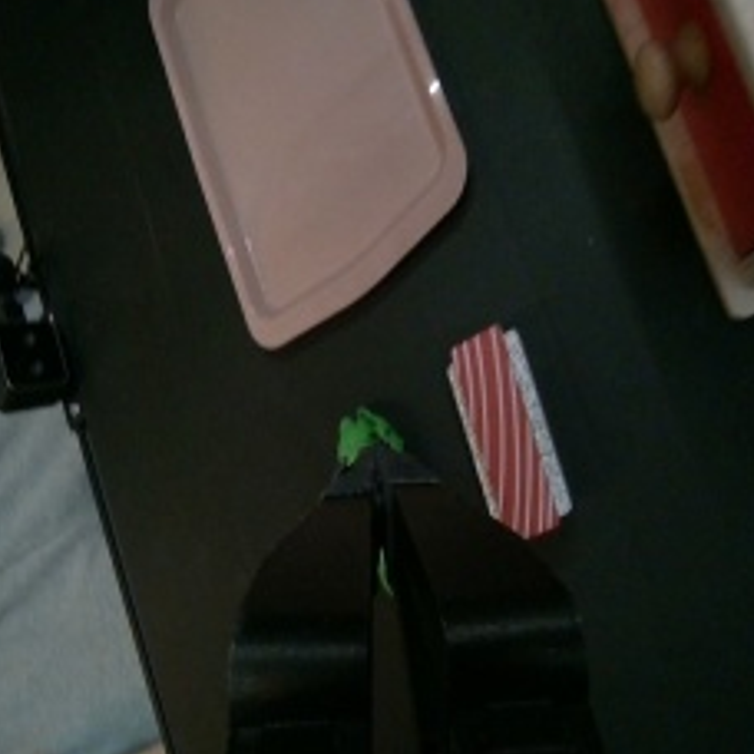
**Question:** How wide is the small red-pink striped block where the fingers would close on it, in cm? Roughly is fine. Tell me briefly.
**Answer:** Close to 4 cm.

**Question:** I'd like the distance from the camera to the small red-pink striped block. Give it in cm. Roughly is fine. Tell me briefly.
**Answer:** About 24 cm from the camera.

